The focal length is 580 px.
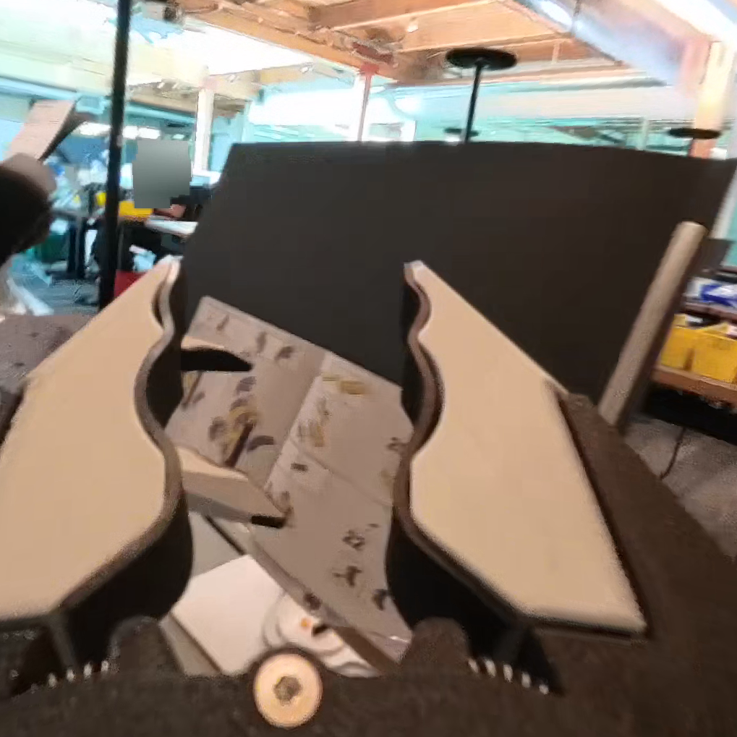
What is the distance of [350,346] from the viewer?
0.38 m

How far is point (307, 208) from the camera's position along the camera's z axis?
454 millimetres

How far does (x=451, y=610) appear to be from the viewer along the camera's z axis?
0.07 meters

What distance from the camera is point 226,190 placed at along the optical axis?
55.4cm

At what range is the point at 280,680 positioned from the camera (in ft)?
0.18

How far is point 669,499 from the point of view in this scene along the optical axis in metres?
0.08

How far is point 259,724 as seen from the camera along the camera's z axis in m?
0.05

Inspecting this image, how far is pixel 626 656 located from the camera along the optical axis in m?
0.07

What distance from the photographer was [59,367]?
91 millimetres

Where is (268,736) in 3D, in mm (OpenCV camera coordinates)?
(-9, 31, 52)
